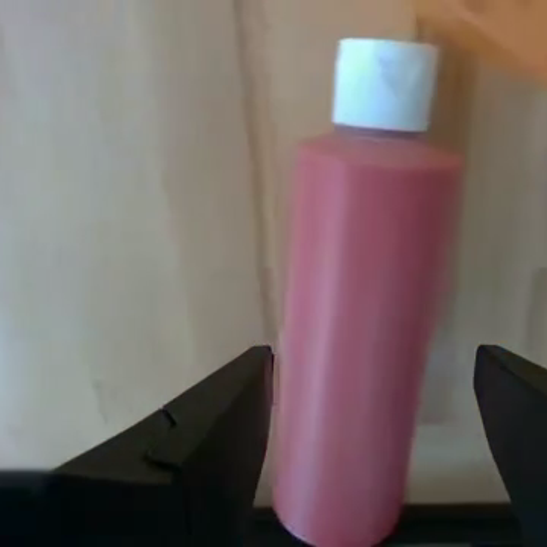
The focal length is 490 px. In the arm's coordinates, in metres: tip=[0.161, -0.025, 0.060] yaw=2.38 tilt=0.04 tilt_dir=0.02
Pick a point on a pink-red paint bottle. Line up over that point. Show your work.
Pink-red paint bottle: pixel (366, 274)
Spot straight below the gripper: (371, 303)
Gap right in the picture: about -0.001 m
Gap up in the picture: about 0.009 m
Picture right, in the arm's axes = (cos(yaw), sin(yaw)) = (cos(2.38), sin(2.38)) = (-0.724, 0.690)
Picture up, in the arm's axes = (-sin(yaw), cos(yaw)) = (-0.690, -0.724)
Move = gap right * picture right + gap up * picture up = -0.001 * (-0.724, 0.690) + 0.009 * (-0.690, -0.724) = (-0.005, -0.007) m
Target = tip + move = (0.161, -0.025) + (-0.005, -0.007) = (0.156, -0.032) m
Length of the move = sqrt((-0.005)^2 + (-0.007)^2) = 0.009 m
Lined up before the move (within 0.02 m)? 0.009 < 0.02, so yes
